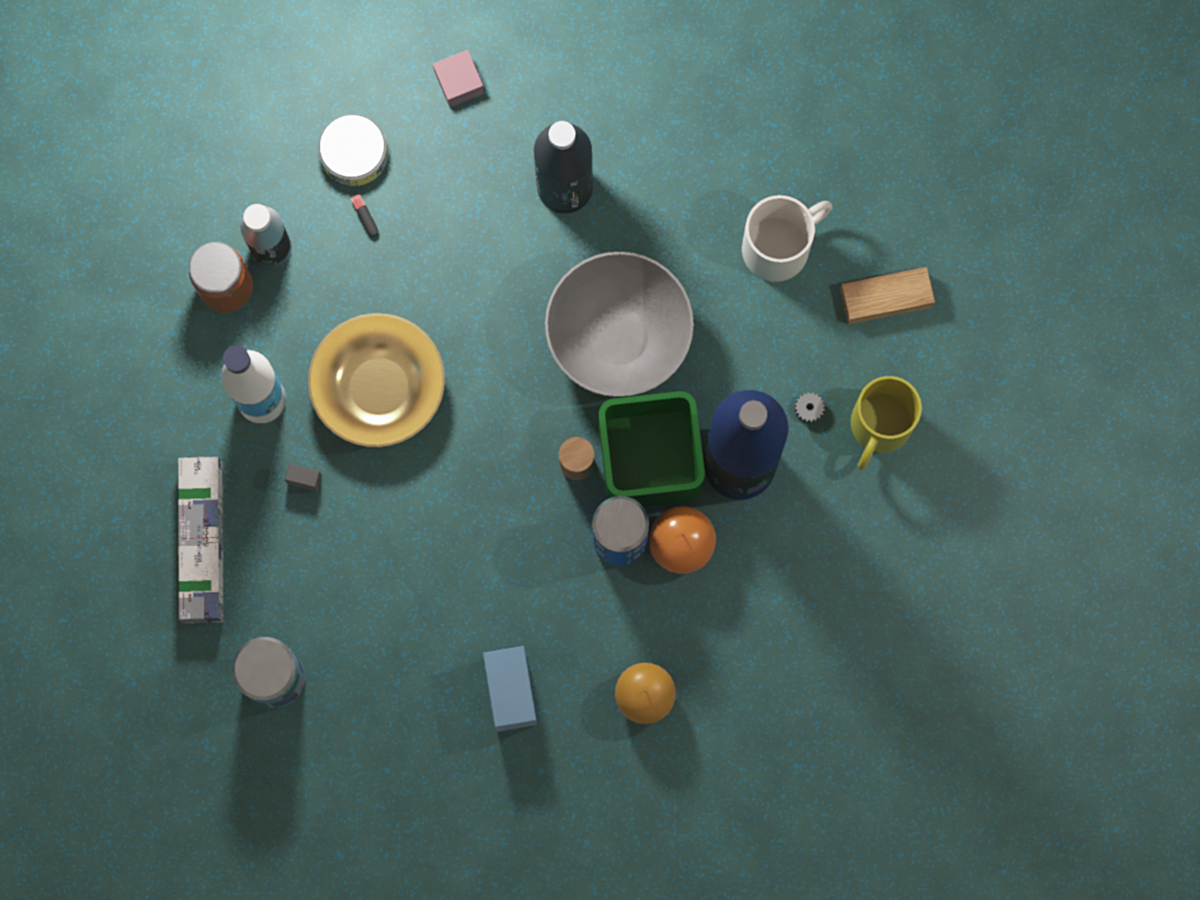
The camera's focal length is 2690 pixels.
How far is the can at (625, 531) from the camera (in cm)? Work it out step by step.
Physical span: about 6.3 cm
Edge pixels: (593, 531), (647, 531)
Apparent span = 647 - 593 = 54 px
Distance from the camera = focal length * physical span / apparent span = 2690 * 6.3 / 54 = 313.8 cm
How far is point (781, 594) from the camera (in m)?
3.257
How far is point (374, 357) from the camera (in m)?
3.309
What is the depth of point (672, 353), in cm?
328.5
